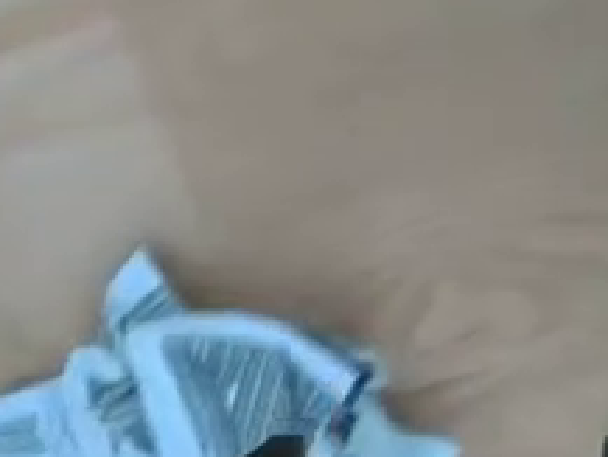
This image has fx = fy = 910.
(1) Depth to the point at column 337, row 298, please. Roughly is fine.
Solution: 19 centimetres
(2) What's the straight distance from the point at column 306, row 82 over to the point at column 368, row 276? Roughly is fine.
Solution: 4 centimetres
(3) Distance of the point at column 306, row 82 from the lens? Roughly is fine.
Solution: 17 centimetres
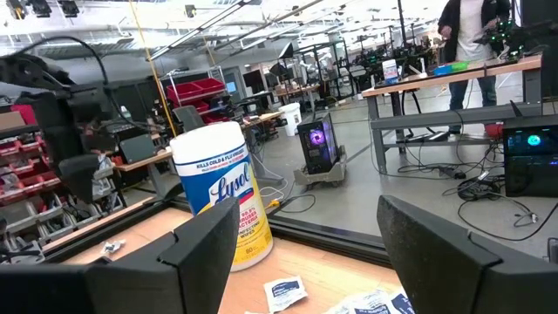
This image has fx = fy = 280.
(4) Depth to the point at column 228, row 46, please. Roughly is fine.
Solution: 475 centimetres
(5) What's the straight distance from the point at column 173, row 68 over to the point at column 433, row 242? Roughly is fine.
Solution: 484 centimetres
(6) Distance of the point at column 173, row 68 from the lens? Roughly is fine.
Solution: 437 centimetres
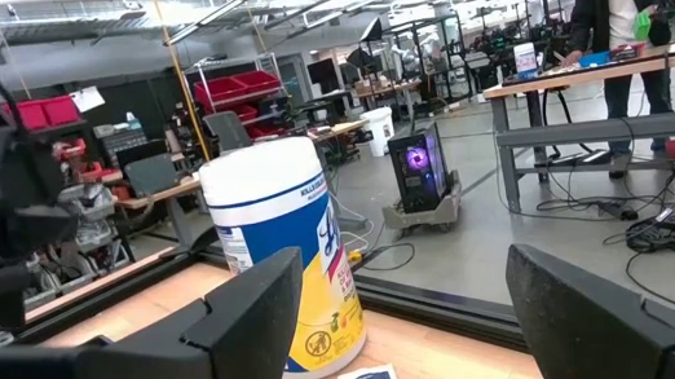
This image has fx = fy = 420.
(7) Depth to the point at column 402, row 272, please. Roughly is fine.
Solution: 227 centimetres
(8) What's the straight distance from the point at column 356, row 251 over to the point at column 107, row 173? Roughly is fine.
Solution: 141 centimetres
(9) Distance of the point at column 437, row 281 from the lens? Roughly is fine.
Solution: 209 centimetres
